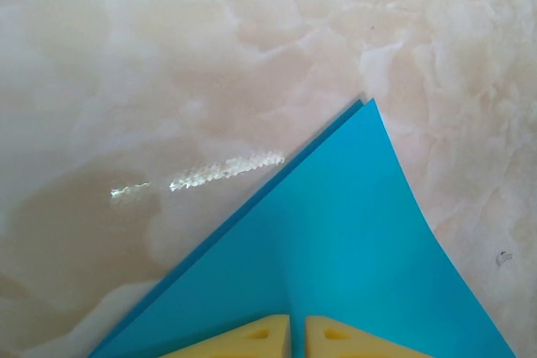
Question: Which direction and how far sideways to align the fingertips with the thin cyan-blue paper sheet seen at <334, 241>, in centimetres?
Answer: 1.0 to the right

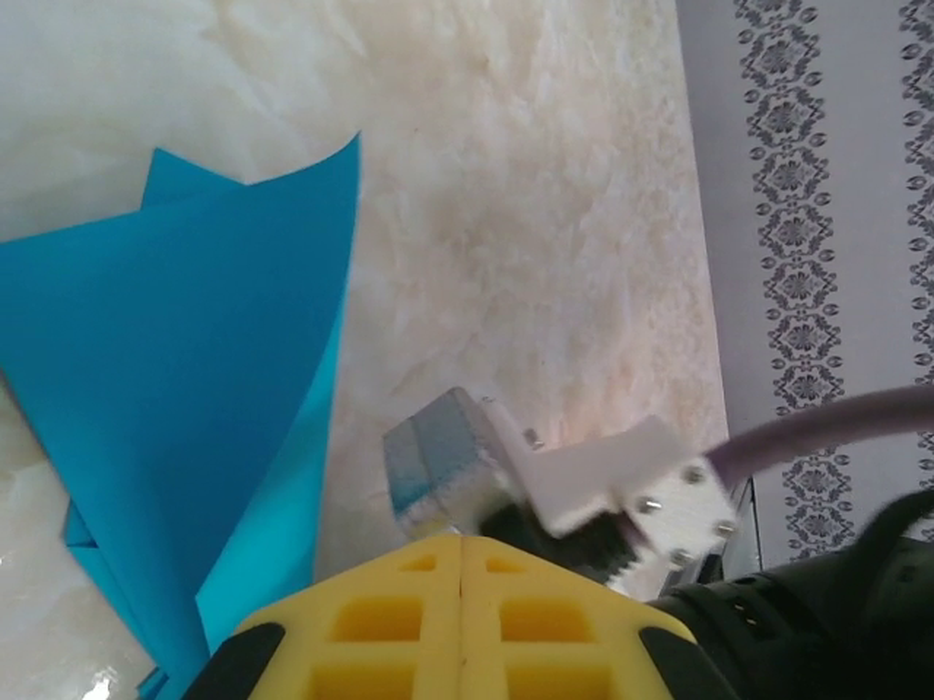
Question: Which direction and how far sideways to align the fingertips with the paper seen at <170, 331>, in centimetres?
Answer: 6.5 to the left

